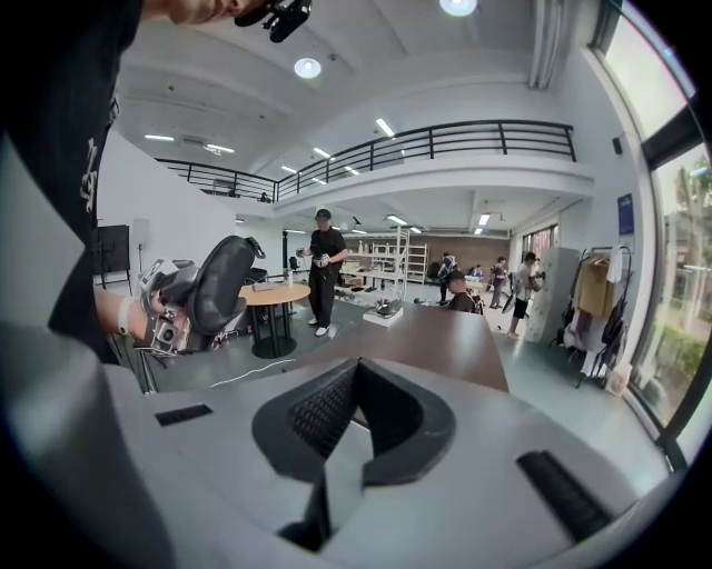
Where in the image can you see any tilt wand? not visible
In this picture, how far from the camera is the table at pixel (x=434, y=339)? about 0.85 meters
Which one is farther, camera-wise: point (x=472, y=198) or point (x=237, y=327)? point (x=472, y=198)
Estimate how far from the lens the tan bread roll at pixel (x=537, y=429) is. not in view
